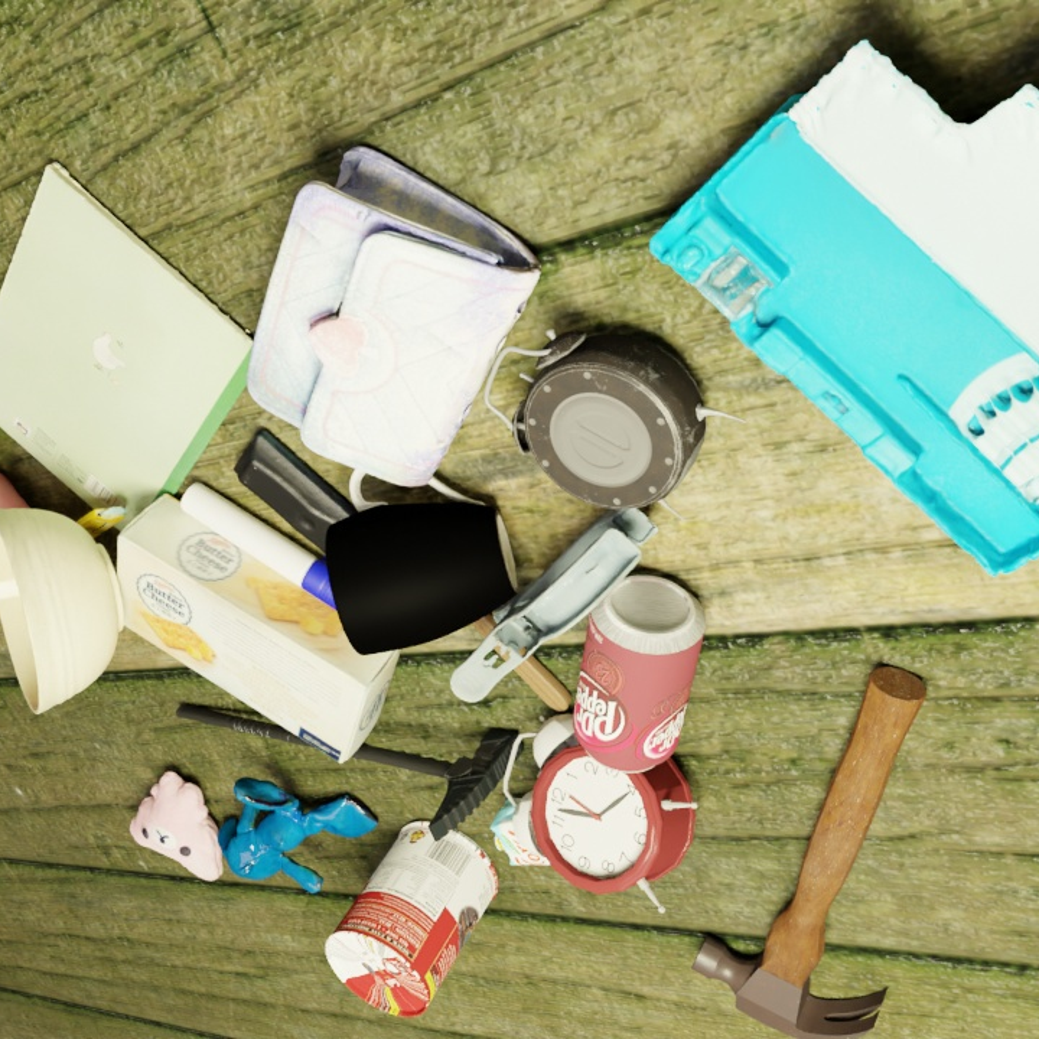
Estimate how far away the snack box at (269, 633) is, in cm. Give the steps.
Edge pixels: (116, 539), (377, 720)
Physical size ~ 22.6 cm
Size in the image = sqrt((377 - 116)**2 + (720 - 539)**2) = 318 px
Focal length ~ 1320 px
Distance from the camera = focal length * physical size / size in the image = 1320 * 22.6 / 318 = 93.8 cm
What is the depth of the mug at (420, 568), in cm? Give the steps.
Edge pixels: (329, 577), (515, 577)
Physical size ~ 11.2 cm
Size in the image = 515 - 329 = 186 px
Distance from the camera = focal length * physical size / size in the image = 1320 * 11.2 / 186 = 79.5 cm
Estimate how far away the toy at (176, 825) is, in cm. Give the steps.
Edge pixels: (132, 819), (224, 871)
Physical size ~ 9.4 cm
Size in the image = sqrt((224 - 132)**2 + (871 - 819)**2) = 106 px
Distance from the camera = focal length * physical size / size in the image = 1320 * 9.4 / 106 = 117.1 cm
